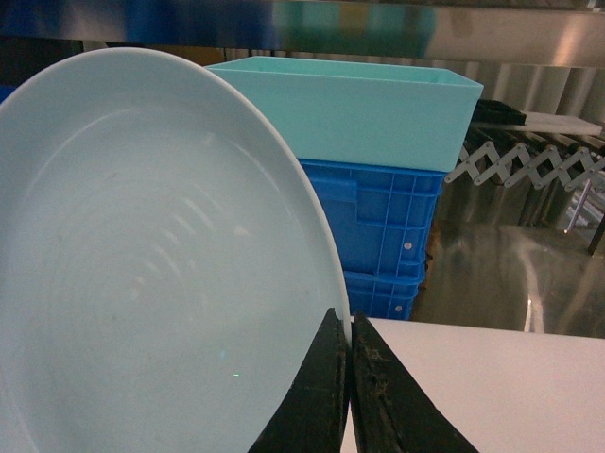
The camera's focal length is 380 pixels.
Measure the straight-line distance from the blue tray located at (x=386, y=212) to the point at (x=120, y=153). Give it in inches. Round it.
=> 16 in
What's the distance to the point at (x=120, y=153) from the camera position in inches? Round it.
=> 5 in
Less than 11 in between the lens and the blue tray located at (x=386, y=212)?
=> No
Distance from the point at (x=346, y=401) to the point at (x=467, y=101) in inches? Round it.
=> 16 in
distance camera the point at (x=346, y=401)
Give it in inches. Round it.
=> 4 in
